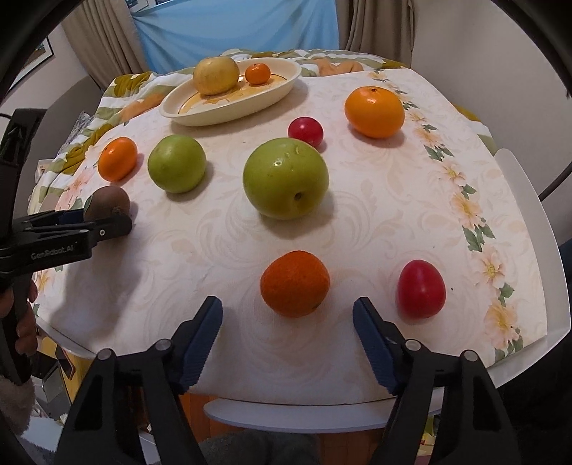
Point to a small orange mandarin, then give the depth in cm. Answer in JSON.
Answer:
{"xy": [294, 284], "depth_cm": 10.1}

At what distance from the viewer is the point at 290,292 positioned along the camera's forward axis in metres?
0.101

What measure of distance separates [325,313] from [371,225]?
0.069 metres

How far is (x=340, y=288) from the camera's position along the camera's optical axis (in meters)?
0.128

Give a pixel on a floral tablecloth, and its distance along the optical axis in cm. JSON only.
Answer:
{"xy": [393, 200], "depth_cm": 15.3}

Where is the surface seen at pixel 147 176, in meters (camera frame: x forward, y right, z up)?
(0.202, -0.157, 0.076)

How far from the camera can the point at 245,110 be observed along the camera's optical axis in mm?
201

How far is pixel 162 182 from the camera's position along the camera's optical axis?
0.155 metres

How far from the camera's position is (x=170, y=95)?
9.54 inches

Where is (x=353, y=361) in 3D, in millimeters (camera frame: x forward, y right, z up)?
(106, 37, -66)

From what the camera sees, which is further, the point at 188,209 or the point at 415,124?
the point at 415,124

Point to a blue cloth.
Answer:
(232, 28)

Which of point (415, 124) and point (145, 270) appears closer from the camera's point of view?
point (145, 270)

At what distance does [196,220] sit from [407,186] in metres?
0.174

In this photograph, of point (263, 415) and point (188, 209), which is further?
point (188, 209)

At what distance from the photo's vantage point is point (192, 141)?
6.30 inches

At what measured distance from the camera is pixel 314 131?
16.9 centimetres

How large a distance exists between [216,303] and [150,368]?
0.056 m

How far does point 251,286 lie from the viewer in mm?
134
